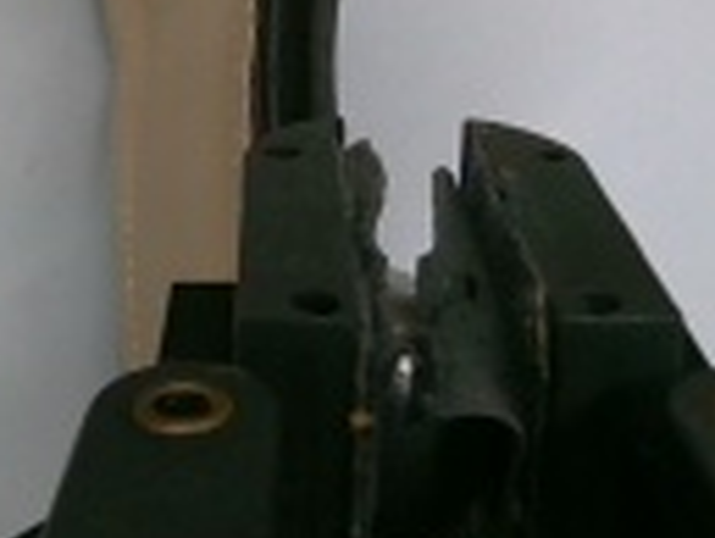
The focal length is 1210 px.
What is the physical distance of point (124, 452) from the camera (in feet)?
0.23

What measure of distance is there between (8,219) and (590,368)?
12.1 cm

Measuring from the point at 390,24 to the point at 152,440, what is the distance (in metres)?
0.16

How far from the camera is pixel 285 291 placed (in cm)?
8.3

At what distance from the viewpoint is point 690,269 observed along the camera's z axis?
8.33 inches

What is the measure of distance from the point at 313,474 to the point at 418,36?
147mm

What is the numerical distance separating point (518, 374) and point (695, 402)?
1.4 centimetres

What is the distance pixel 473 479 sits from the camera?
3.37 inches

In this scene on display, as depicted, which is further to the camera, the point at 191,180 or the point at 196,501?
the point at 191,180

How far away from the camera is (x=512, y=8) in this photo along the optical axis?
22.5cm

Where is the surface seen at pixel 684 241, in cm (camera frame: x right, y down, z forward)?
(5.7, -0.5, 21.4)

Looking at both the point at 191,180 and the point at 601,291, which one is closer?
the point at 601,291

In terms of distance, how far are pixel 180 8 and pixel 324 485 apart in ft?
0.32

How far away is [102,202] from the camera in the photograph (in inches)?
7.27

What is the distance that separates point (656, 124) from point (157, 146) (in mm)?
102

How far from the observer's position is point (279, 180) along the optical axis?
0.317 ft

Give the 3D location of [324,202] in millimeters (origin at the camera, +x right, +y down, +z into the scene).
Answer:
(-3, -5, 94)

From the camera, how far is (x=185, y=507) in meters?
0.07

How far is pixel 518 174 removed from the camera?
0.10 metres

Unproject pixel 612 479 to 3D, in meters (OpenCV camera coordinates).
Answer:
(0.017, 0.014, 0.082)
